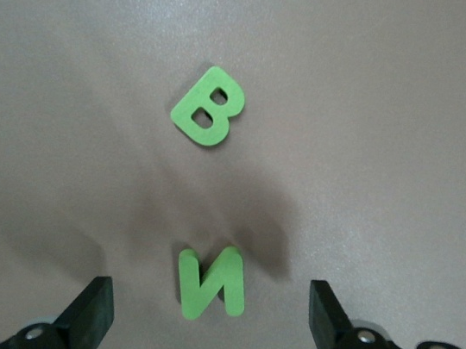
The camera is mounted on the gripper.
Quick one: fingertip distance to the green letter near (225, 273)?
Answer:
1.8 cm
